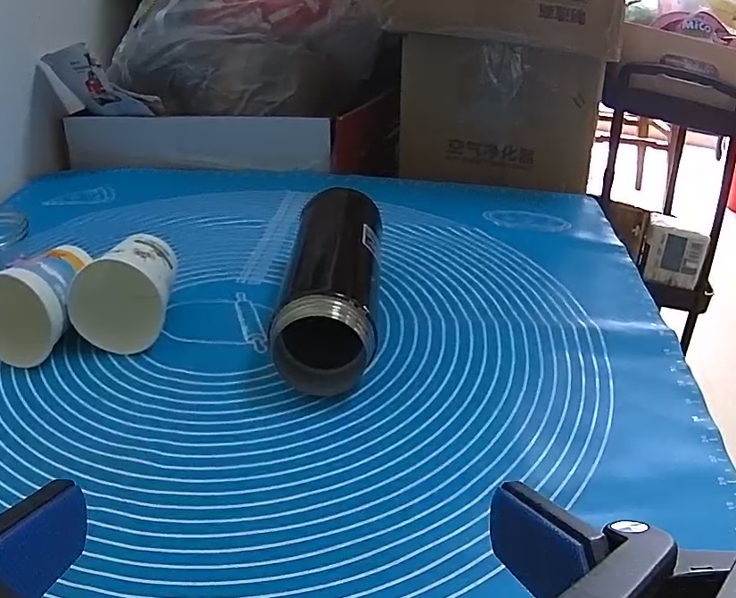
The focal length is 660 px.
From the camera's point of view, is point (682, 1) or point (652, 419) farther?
point (682, 1)

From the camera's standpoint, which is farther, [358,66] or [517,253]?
[358,66]

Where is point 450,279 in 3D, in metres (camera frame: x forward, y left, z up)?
(0.533, -0.066, 0.016)

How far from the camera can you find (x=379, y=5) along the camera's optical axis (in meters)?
0.642

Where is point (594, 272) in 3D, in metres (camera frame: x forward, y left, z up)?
(0.555, -0.197, 0.024)

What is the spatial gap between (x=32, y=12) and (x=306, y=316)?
0.618m

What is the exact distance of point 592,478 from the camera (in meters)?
0.334

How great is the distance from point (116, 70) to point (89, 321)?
52.1 centimetres

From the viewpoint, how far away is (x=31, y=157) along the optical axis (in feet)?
2.434

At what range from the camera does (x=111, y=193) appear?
69.4 cm

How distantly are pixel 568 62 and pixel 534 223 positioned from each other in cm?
21.2

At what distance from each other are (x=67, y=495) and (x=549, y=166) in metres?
0.731

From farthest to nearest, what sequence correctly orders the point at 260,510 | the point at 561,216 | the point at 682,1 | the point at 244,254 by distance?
the point at 682,1 > the point at 561,216 > the point at 244,254 > the point at 260,510

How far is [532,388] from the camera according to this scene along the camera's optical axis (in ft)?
1.327

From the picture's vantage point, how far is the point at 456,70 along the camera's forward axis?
737mm

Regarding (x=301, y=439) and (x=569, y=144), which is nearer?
(x=301, y=439)

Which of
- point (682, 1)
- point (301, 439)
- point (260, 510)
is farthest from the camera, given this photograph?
point (682, 1)

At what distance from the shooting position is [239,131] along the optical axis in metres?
0.738

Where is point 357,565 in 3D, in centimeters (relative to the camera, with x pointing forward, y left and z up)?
(28.0, 0.3, -11.8)

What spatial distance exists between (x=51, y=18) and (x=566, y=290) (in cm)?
69.7

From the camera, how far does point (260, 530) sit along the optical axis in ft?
0.970

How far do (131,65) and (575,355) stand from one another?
2.155ft

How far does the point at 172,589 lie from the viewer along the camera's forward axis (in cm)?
26.0
